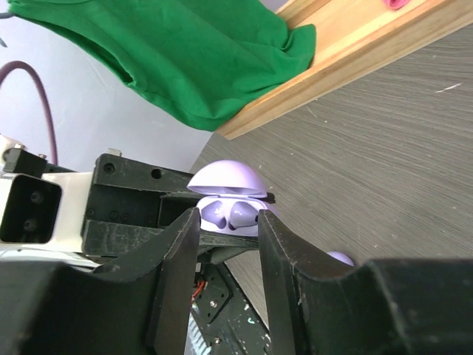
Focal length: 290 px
Along the direction of approach, how far does the lid at (220,177) lie ahead of the tips? Use cm. Around 1.7 centimeters.
my fingertips and the earbud at (244,214): how far apart? Use cm. Around 0.9 centimeters.
Let me know the depth of the lavender charging case at (233,188). Use cm. Around 15.4 centimeters.
From the jaws, how far left or right is the lavender charging case at (233,188)? Use cm. Right 0.3 centimeters.
